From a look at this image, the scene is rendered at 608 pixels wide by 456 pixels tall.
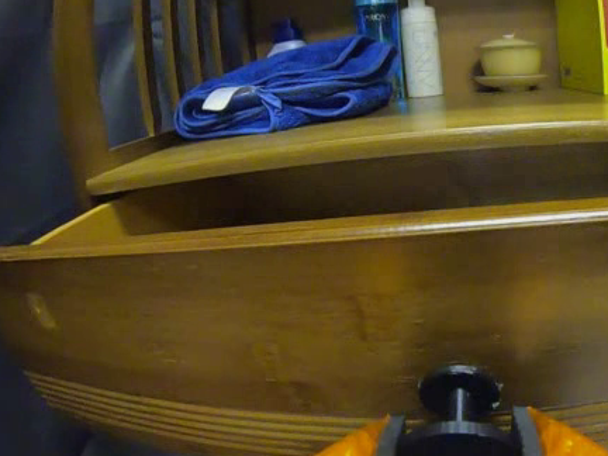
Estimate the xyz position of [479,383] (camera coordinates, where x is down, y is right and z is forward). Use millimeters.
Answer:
(66, 61, 151)

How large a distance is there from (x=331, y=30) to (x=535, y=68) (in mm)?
294

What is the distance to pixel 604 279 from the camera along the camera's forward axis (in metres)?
0.130

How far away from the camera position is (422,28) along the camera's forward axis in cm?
52.7

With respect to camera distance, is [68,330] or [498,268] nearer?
[498,268]

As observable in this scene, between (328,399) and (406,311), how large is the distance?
6.0 cm

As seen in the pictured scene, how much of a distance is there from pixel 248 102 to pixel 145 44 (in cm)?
15.2

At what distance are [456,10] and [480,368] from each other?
577 millimetres

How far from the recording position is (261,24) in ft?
2.088

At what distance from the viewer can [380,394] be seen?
17.3 cm

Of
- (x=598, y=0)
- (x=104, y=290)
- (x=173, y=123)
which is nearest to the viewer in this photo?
(x=104, y=290)

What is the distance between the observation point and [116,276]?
0.629ft

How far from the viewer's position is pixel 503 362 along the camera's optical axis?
15.2cm

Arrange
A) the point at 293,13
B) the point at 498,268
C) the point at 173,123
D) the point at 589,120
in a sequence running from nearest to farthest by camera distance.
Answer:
the point at 498,268 < the point at 589,120 < the point at 173,123 < the point at 293,13

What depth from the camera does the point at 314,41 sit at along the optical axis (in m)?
0.623

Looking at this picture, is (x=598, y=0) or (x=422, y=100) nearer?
(x=598, y=0)

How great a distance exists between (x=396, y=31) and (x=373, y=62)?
159 millimetres

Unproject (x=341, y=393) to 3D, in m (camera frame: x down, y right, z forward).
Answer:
(0.077, 0.012, 0.178)

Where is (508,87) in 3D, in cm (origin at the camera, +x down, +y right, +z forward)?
(-19.9, 23.6, 49.5)

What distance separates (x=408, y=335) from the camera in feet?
0.524

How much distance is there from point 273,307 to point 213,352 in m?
0.043

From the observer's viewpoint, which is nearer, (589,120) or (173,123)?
(589,120)

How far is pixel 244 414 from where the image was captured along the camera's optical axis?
199 mm
